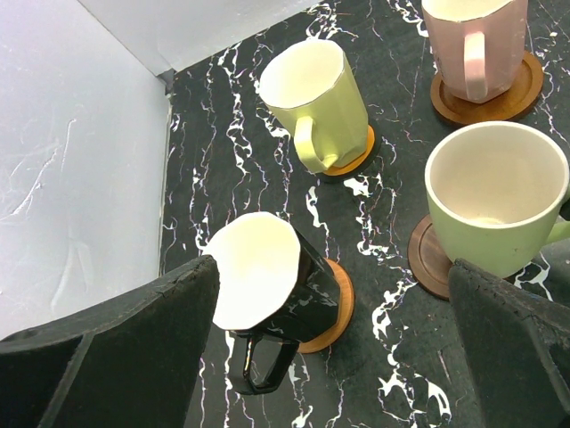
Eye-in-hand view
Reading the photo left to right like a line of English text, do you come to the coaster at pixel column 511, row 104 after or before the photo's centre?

after

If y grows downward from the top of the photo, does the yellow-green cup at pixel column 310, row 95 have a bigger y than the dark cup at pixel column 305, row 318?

no

